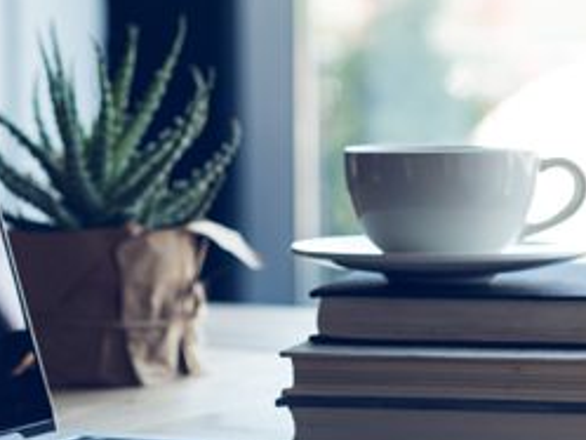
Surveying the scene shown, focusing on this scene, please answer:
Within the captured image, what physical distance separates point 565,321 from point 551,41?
5.24 feet

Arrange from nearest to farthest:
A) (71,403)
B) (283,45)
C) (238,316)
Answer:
(71,403) < (238,316) < (283,45)

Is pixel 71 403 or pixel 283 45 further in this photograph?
pixel 283 45

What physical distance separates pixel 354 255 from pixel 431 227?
4 centimetres

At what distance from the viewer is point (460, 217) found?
84cm

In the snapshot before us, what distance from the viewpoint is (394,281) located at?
84 centimetres

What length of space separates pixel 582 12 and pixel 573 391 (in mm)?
1602

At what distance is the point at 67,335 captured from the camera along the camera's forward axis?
1028mm

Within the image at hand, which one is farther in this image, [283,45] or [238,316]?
[283,45]

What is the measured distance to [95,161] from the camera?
1069 mm

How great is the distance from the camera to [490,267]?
0.83 meters

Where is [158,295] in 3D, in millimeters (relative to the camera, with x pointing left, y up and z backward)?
(85, -48, -1038)

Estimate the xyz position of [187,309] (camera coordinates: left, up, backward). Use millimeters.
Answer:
(69, -58, -1059)

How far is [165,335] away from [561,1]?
54.9 inches

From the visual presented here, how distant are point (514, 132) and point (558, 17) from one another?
0.59ft

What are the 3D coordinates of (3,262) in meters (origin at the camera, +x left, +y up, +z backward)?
(0.14, -0.02, -0.81)

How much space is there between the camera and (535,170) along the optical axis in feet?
2.85

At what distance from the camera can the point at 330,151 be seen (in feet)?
8.52

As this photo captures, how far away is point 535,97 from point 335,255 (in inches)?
60.7

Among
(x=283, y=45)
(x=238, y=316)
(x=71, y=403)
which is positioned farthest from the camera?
(x=283, y=45)

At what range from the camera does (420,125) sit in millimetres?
2504

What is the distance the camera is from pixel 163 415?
912 millimetres
